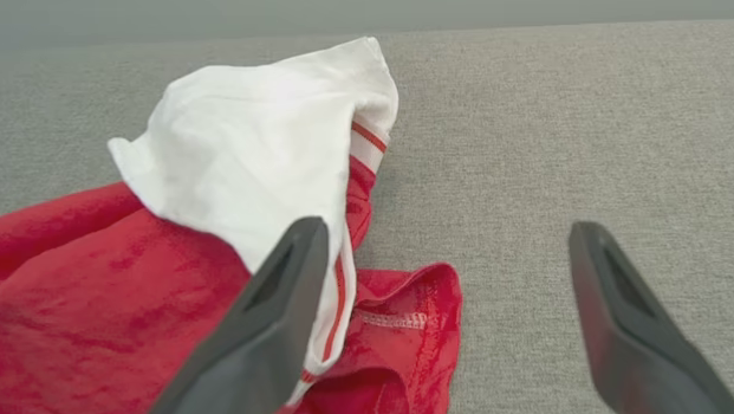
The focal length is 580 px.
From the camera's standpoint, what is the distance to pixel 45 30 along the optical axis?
718mm

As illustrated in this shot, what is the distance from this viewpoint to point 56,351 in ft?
0.68

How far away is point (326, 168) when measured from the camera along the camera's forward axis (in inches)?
8.30

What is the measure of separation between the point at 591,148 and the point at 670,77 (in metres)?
0.10

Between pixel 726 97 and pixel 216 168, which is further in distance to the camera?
pixel 726 97

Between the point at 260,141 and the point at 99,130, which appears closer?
the point at 260,141

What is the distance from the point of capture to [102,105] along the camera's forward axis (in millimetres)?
379

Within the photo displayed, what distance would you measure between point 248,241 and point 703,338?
0.582 ft

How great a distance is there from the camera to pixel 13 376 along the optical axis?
0.689 ft

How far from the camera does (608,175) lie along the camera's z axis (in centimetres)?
28.3

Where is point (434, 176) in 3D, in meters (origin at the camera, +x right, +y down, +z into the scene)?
(0.035, -0.015, 0.296)

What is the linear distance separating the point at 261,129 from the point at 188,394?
156mm

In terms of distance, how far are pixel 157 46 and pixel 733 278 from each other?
41.0 centimetres

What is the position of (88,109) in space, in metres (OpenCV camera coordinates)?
(-0.173, -0.061, 0.376)

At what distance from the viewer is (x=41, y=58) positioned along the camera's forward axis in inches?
17.64

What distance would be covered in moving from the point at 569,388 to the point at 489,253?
68mm

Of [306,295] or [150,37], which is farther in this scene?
[150,37]

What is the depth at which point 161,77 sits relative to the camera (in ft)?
1.31

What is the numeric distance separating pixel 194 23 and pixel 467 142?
0.48 metres

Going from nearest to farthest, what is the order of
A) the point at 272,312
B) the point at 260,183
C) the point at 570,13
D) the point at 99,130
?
1. the point at 272,312
2. the point at 260,183
3. the point at 99,130
4. the point at 570,13

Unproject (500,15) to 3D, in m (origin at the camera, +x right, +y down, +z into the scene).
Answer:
(0.145, -0.208, 0.611)

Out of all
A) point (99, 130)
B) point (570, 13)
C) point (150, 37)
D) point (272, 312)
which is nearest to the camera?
point (272, 312)

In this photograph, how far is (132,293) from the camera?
20.4cm
